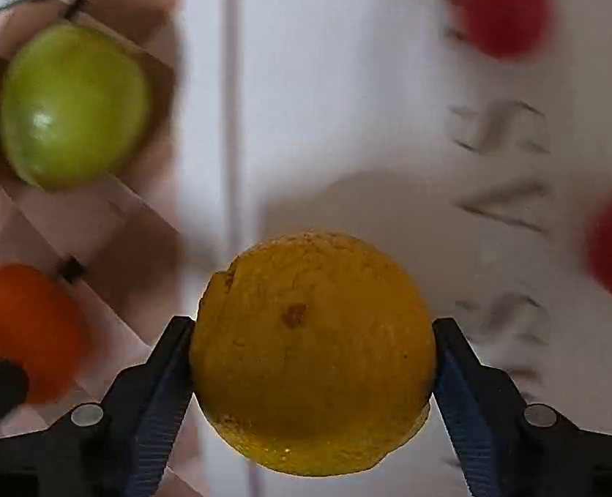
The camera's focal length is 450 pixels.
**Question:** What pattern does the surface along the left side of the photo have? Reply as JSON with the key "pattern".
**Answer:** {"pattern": "checked"}

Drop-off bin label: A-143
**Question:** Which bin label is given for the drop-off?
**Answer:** A-143

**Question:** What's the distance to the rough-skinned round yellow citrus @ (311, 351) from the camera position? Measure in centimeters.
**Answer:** ~8.9 cm

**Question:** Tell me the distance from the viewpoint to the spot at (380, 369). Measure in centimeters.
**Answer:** ~9.0 cm

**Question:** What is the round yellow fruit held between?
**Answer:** the two gripper fingers

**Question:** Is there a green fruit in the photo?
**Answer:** Yes, there is a green fruit at the upper left.

